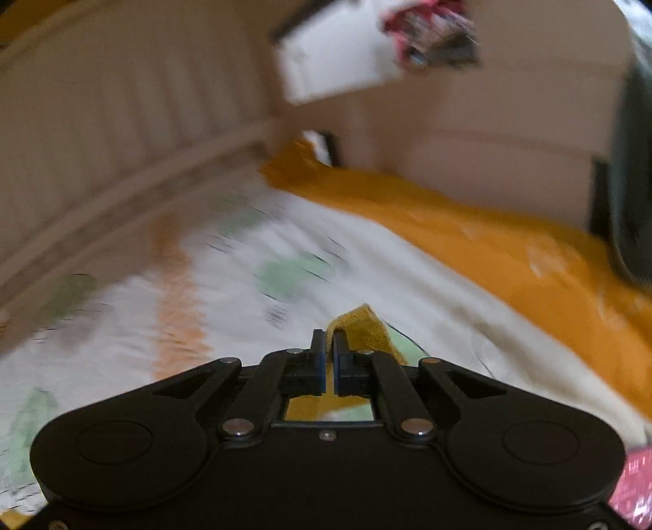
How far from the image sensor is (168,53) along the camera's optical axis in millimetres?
762

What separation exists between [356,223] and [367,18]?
3.995ft

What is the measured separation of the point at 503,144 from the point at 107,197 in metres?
1.11

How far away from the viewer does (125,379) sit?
0.37 meters

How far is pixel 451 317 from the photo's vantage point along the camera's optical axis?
29.7 centimetres

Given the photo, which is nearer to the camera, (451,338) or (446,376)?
(446,376)

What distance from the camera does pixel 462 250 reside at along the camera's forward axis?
33.9 cm

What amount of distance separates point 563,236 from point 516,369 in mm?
196

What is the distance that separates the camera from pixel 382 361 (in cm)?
9.2

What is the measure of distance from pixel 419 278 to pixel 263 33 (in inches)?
38.71

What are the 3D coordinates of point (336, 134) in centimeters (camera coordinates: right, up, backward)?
(2.0, 35.5, -76.0)

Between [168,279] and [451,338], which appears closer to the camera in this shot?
[451,338]

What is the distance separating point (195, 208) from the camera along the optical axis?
34.41 inches

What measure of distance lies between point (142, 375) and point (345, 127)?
689 mm

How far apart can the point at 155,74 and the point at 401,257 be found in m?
1.03

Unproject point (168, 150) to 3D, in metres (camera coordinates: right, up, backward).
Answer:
(-0.564, 0.408, -0.903)

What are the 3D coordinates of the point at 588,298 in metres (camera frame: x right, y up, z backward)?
(0.262, -0.032, -0.221)

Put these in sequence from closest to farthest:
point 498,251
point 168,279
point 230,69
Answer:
point 498,251, point 168,279, point 230,69

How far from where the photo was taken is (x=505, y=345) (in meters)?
0.24

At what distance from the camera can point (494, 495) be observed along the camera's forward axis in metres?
0.03

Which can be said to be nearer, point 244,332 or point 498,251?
point 498,251

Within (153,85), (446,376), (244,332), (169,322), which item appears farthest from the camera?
(153,85)

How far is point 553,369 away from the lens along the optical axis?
198 mm
